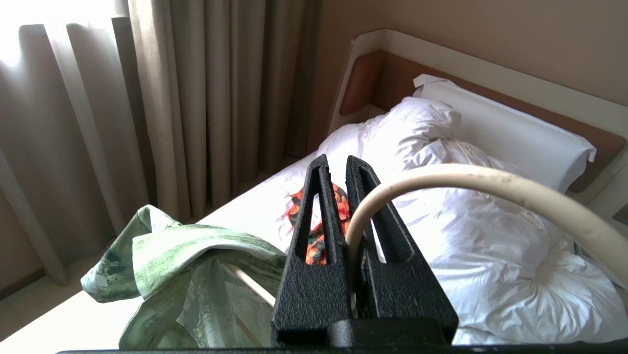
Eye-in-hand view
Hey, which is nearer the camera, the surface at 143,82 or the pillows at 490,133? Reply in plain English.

Of the pillows at 490,133 and the surface at 143,82, the one nearer the lens is the pillows at 490,133.

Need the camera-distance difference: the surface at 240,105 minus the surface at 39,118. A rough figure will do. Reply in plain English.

The offset in depth of the surface at 240,105 relative to the surface at 39,118 is 55 cm.

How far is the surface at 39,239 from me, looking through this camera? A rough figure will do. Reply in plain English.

As far as I can tell, the surface at 39,239 is 151 cm from the camera.

